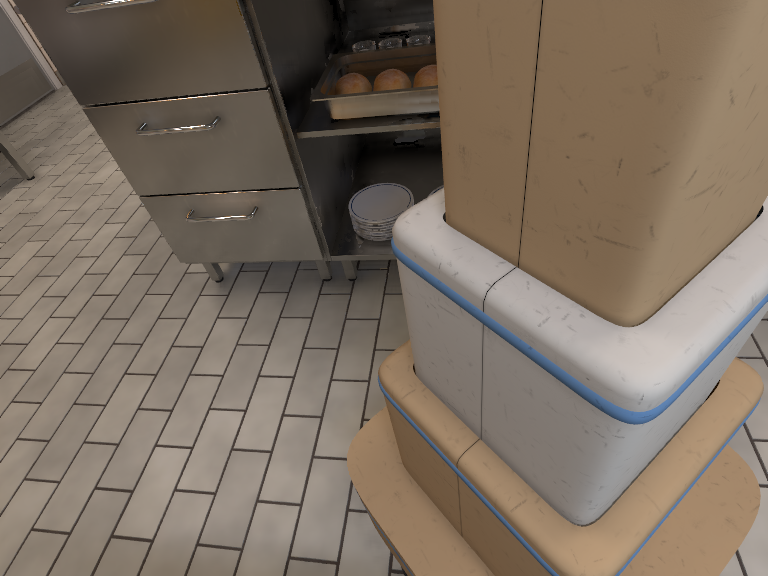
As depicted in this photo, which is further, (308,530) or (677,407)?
(308,530)

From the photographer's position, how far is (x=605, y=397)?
285mm

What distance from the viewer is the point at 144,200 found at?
1178 mm

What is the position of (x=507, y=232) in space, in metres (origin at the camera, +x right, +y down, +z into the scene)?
(0.092, -0.041, 0.335)

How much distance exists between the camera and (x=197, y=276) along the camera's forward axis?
1.511 m

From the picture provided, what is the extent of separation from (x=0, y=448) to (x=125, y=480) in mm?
398

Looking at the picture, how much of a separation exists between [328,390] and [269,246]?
0.425 m

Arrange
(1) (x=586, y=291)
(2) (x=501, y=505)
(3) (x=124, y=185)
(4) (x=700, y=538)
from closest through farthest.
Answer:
(1) (x=586, y=291) < (2) (x=501, y=505) < (4) (x=700, y=538) < (3) (x=124, y=185)

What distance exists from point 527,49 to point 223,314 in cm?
127.6

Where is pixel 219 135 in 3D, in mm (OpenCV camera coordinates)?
(-367, -340, 1010)

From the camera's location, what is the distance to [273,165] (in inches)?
41.31

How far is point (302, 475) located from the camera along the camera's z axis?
3.241 feet

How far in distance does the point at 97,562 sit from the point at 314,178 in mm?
959

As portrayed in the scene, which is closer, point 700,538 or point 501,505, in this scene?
point 501,505

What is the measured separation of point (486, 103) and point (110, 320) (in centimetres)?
148.3

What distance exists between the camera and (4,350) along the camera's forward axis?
1.398 metres

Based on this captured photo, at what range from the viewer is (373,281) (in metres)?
1.373

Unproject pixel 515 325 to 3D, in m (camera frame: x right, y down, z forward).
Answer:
(0.094, 0.027, 0.323)

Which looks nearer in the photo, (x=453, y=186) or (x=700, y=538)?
(x=453, y=186)

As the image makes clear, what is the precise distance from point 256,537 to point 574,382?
0.848m

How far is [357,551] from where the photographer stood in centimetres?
86.9

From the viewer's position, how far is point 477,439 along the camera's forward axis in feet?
1.635

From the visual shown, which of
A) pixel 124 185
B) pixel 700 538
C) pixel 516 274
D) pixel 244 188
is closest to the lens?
pixel 516 274
